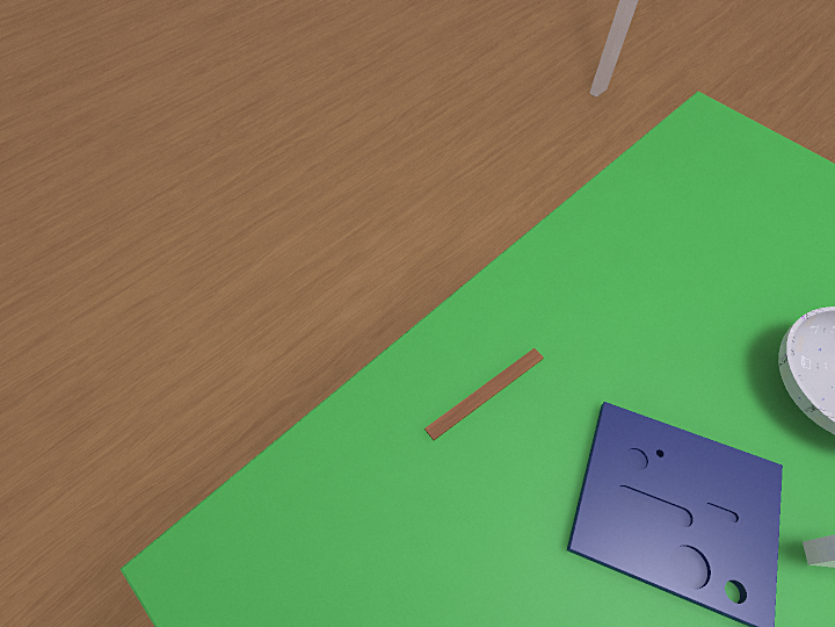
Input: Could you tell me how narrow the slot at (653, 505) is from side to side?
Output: 0.6 inches
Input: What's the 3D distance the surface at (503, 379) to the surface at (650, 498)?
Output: 6.0 inches
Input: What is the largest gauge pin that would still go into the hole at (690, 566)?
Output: 1.2 inches
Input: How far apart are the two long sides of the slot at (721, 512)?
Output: 0.3 inches
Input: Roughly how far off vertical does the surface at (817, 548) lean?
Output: 0 deg
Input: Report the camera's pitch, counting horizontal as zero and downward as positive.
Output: 59 deg
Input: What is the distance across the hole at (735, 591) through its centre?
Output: 0.6 inches
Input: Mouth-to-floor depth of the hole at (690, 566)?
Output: 0.2 inches
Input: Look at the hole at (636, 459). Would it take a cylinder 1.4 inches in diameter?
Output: No
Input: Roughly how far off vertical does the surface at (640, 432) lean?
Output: 90 deg
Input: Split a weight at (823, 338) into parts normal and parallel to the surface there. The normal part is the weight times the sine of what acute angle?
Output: 52 deg
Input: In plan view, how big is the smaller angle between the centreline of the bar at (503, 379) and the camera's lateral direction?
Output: 37 deg
